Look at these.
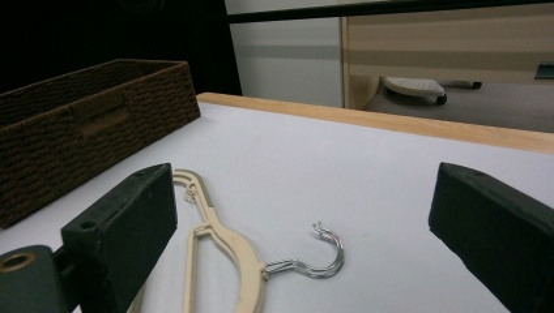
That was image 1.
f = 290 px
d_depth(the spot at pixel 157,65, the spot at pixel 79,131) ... 7.1 inches
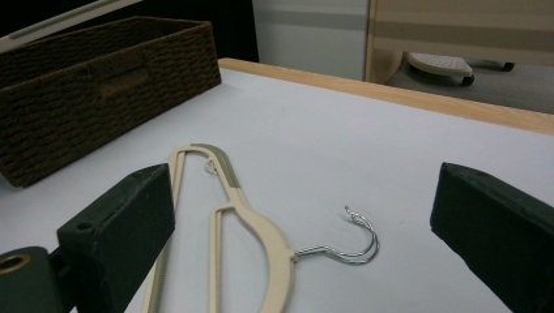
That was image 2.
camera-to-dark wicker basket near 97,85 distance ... 16.0 inches
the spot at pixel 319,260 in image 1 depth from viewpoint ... 10.9 inches
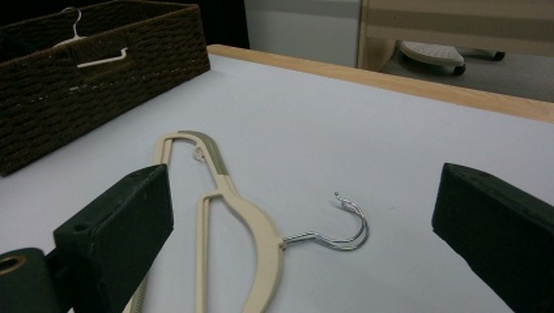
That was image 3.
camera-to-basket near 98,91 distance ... 16.4 inches
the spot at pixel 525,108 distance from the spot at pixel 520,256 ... 17.9 inches
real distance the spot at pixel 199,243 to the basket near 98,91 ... 12.0 inches
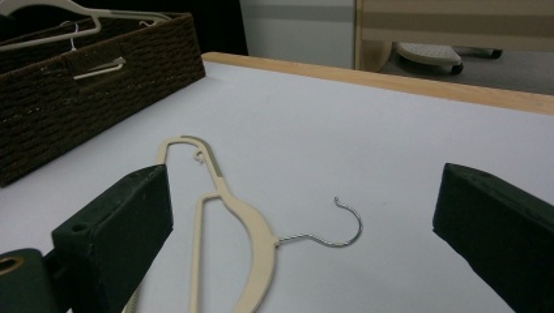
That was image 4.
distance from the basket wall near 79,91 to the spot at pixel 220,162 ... 9.5 inches
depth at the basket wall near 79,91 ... 15.9 inches
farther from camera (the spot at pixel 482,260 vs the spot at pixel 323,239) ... the spot at pixel 323,239
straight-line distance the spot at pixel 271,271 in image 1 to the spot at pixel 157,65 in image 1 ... 20.6 inches
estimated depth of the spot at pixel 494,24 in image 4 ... 44.5 inches
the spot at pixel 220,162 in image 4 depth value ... 13.9 inches
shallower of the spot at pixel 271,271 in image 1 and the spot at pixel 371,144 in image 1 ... the spot at pixel 271,271 in image 1
